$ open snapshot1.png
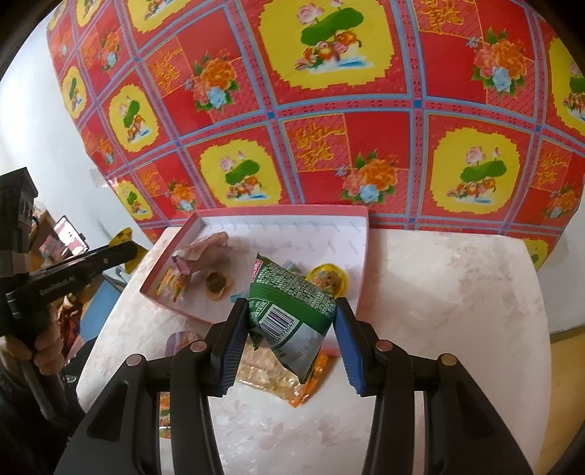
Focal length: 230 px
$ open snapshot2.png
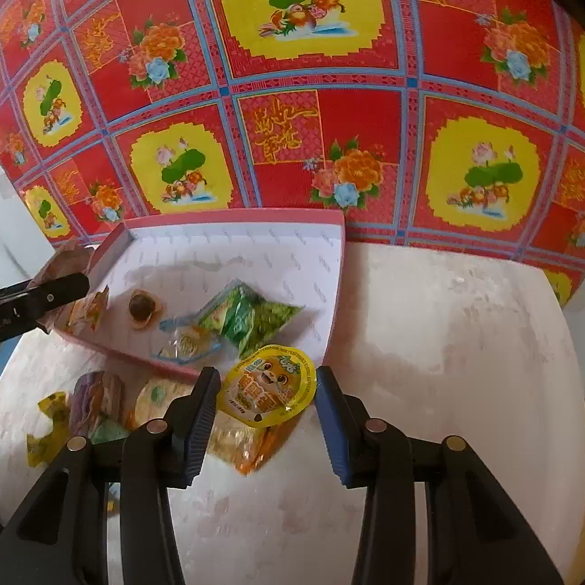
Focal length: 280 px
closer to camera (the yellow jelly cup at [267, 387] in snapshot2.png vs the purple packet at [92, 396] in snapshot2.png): The yellow jelly cup.
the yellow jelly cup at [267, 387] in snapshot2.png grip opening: 1.6 in.
